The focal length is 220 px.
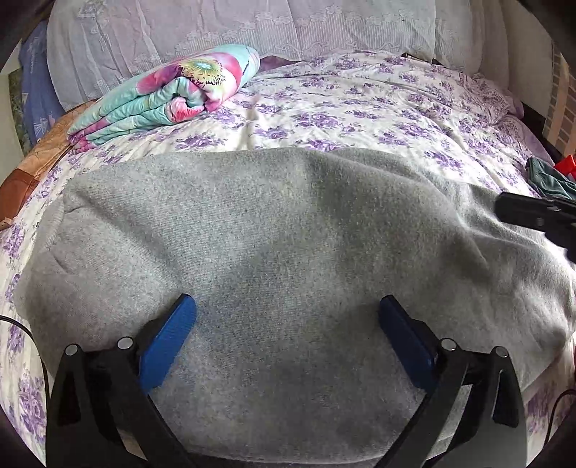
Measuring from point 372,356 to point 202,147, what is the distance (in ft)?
0.828

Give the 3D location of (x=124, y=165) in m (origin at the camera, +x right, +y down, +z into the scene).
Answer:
(-0.096, -0.042, 0.100)

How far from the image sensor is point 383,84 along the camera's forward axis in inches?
17.06

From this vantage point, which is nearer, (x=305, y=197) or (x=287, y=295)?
(x=287, y=295)

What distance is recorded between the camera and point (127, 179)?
0.097 meters

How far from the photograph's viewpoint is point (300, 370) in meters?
0.086

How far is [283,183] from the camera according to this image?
0.129m

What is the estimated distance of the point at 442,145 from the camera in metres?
0.250

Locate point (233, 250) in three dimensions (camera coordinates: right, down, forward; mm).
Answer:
(-26, 7, 110)

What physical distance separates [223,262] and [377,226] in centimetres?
8.5

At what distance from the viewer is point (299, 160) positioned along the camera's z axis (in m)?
0.136

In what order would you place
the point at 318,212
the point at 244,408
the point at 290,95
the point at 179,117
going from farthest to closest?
the point at 290,95 > the point at 179,117 > the point at 318,212 > the point at 244,408

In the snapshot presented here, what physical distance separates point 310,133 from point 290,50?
52.5 cm

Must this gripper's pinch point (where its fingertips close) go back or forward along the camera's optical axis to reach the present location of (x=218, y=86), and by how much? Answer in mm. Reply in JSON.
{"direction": "forward", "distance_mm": 163}

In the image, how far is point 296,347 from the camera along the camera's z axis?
92 millimetres

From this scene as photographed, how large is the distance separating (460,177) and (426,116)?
0.905 feet

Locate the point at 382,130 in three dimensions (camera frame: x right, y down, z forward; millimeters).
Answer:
(139, -152, 272)

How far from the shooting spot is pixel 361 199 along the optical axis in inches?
4.83

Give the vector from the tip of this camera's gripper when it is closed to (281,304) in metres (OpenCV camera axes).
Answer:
(-0.002, -0.002, -0.028)

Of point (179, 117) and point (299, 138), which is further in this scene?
point (179, 117)

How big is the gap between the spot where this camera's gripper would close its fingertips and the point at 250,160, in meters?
0.085

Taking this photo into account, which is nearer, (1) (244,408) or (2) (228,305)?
(1) (244,408)

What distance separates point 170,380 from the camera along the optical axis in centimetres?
7.6

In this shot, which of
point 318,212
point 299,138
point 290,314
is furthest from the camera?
point 299,138

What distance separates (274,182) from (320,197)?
0.029 m

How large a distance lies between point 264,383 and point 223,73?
0.431m

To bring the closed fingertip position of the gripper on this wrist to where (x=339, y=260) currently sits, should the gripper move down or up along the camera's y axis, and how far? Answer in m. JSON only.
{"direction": "up", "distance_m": 0.022}
